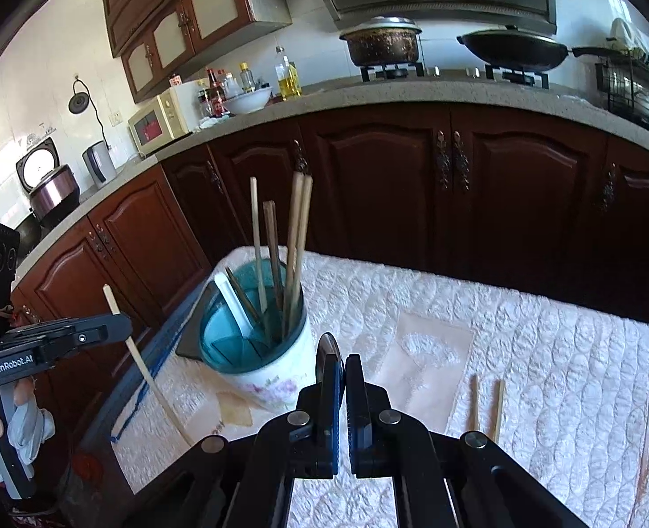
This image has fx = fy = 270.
Estimate the distance from the camera to the point at (180, 384). Roughly is fine. About 35 centimetres.
Need depth of the point at (500, 260) from the camera. Roughly is fine. About 65 centimetres.
State how much farther from the camera the point at (540, 118) is than the point at (255, 274). Roughly is fine. About 10 centimetres.
Depth comparison between the point at (530, 249) and the point at (435, 398): which is farther? The point at (530, 249).
How much is the distance from the point at (180, 384) to the point at (530, 249)? Roughly is fine. About 83 centimetres.
